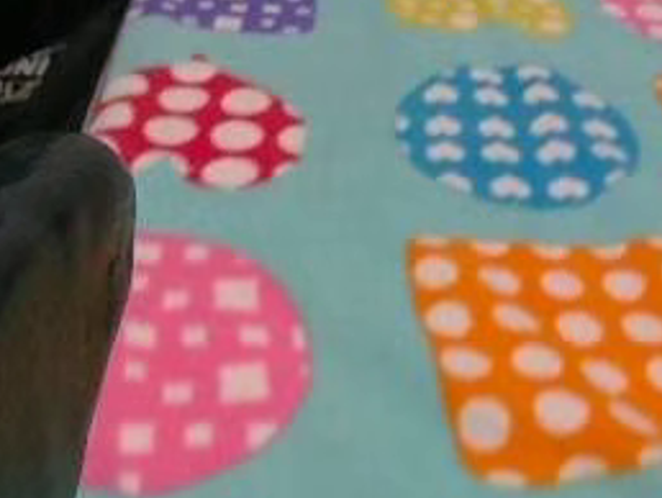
- Measure the straight-line distance from the spot at (455, 196) to the spot at (42, 324).
a) 848 mm
b) 416 mm
c) 1728 mm
d) 204 mm
- b) 416 mm
- Which one is farther, camera-wise: the spot at (121, 170) or the spot at (650, 388)?
a) the spot at (650, 388)
b) the spot at (121, 170)
- a) the spot at (650, 388)
- How far away from the viewer does the spot at (286, 216) sit?
a) 463 mm
b) 290 mm
- a) 463 mm
- How far back is the spot at (481, 32) relative to the spot at (455, 196), as seen by the camera?
a) 92 mm
b) 145 mm
c) 229 mm
- b) 145 mm
- Which is more close to camera, the spot at (206, 16) or the spot at (42, 324)?
a) the spot at (206, 16)
b) the spot at (42, 324)
- b) the spot at (42, 324)
